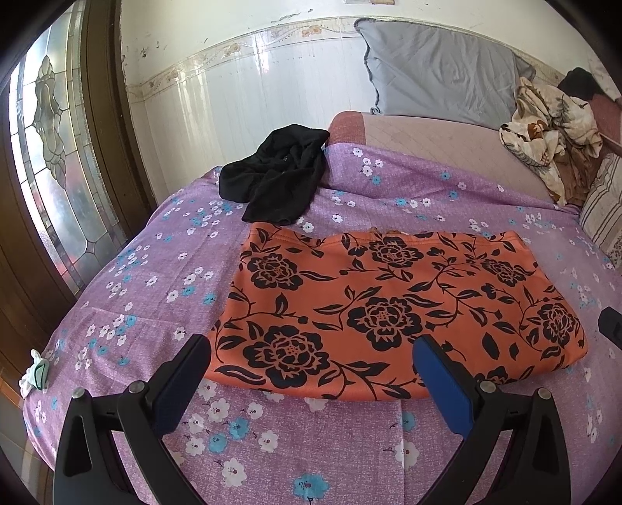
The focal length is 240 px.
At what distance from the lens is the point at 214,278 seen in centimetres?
35.5

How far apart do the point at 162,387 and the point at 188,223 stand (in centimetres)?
53.9

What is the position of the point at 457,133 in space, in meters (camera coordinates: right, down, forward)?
(0.395, -0.360, 0.478)

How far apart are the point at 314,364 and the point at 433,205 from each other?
1.419ft

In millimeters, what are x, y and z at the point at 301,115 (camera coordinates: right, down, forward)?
(-33, -548, 738)

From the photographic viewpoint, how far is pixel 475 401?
56 millimetres

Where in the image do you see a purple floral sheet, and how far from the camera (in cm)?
(163,272), 38.6 cm

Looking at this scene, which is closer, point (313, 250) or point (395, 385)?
point (395, 385)

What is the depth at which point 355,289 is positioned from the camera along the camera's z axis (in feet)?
0.898

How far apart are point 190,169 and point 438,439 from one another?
3.932ft

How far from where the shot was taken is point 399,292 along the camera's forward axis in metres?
0.263

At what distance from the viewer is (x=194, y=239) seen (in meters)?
0.465

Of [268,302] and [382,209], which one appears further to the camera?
[382,209]

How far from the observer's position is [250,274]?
30.0 cm

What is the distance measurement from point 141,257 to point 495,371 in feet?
2.081

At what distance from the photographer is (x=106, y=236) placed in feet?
2.286

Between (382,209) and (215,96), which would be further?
(215,96)

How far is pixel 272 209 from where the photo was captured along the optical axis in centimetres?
48.9

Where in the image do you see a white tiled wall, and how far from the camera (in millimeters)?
[241,97], 711 millimeters
